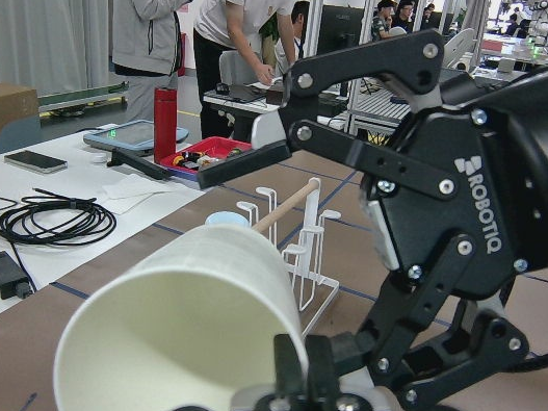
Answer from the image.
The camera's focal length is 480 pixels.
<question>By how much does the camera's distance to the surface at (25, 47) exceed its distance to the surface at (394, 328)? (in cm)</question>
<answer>About 366 cm further away.</answer>
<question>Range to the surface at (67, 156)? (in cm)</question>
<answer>Looks like 140 cm.</answer>
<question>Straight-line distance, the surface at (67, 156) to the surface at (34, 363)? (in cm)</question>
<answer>Close to 94 cm.</answer>
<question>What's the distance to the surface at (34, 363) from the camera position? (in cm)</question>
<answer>About 58 cm from the camera.</answer>
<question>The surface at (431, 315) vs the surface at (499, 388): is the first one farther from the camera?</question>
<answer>Nope.</answer>
